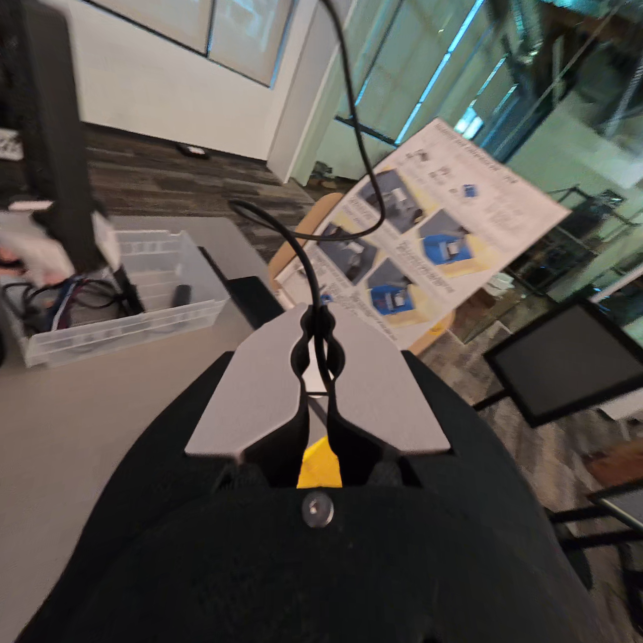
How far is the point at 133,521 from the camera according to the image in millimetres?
52

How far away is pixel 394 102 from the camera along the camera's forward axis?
419.5 cm

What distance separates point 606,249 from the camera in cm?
480.9

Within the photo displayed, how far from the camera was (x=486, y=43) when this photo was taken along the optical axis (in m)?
4.429

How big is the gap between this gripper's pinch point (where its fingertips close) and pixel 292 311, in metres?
0.029

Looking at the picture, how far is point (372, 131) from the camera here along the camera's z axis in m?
4.335

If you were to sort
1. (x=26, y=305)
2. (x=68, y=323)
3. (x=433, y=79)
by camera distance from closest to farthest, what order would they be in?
(x=26, y=305)
(x=68, y=323)
(x=433, y=79)

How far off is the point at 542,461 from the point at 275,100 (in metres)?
4.186

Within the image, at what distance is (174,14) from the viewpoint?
2.058m

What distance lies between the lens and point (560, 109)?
487.7cm

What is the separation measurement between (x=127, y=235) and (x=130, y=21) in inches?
103.99

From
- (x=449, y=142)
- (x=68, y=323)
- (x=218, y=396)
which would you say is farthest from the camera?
(x=449, y=142)

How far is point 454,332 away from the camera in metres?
2.778

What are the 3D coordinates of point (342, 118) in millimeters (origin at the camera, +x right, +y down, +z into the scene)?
(298, -2839, 3777)

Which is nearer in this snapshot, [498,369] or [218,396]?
[218,396]

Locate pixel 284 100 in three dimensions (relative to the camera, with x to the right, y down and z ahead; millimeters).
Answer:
(-410, -2467, 3013)

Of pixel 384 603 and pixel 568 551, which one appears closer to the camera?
pixel 384 603

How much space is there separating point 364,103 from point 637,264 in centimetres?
496.8

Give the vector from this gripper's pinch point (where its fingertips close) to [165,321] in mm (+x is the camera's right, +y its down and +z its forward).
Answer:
(-278, 7, 337)

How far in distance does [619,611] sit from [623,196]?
6001 millimetres

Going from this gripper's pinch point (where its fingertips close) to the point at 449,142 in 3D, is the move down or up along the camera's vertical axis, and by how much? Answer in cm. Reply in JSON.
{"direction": "up", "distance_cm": 31.2}

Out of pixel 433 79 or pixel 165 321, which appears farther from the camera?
pixel 433 79

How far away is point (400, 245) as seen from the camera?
463 mm

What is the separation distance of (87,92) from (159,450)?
3131mm

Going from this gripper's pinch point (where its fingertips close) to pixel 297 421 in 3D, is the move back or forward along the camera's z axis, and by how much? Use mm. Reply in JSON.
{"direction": "back", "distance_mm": 74}

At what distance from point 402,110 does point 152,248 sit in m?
5.355

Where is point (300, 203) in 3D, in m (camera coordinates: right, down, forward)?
(-0.245, -1.406, 3.203)
